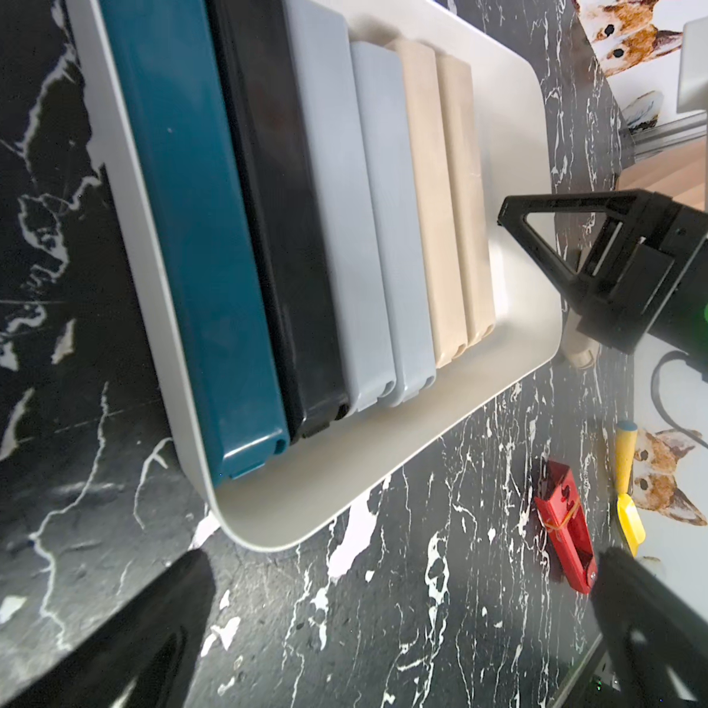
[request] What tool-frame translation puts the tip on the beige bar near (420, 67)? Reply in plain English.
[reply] Using the gripper's own axes, the move from the fingertips to the beige bar near (420, 67) is 0.6 cm to the right, 11.2 cm up and 14.2 cm forward.
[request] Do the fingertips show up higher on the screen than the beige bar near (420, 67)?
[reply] No.
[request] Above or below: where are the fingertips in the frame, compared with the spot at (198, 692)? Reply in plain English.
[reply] In the frame, the fingertips are above the spot at (198, 692).
